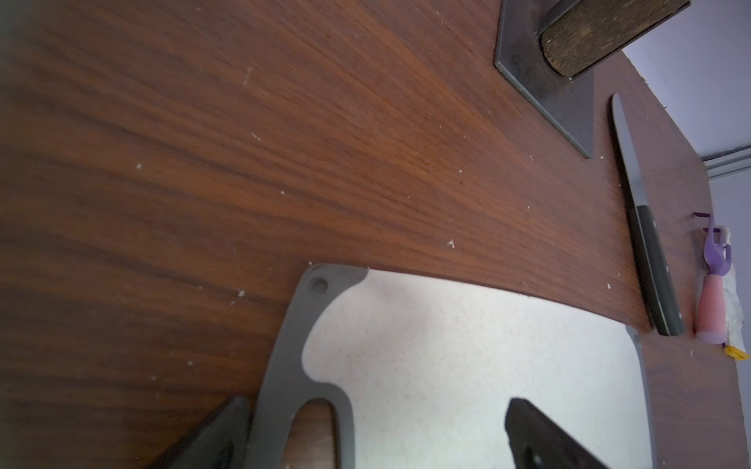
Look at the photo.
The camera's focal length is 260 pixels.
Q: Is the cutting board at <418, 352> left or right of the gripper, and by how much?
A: 22 millimeters right
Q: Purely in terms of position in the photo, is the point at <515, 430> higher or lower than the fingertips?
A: lower
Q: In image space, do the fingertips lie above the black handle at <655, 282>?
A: no
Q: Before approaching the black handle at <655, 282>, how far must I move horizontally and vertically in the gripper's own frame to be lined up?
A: 287 millimeters right, 60 millimeters down
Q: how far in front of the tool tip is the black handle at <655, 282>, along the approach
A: 165 millimeters
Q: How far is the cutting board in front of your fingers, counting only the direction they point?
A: 35 millimeters
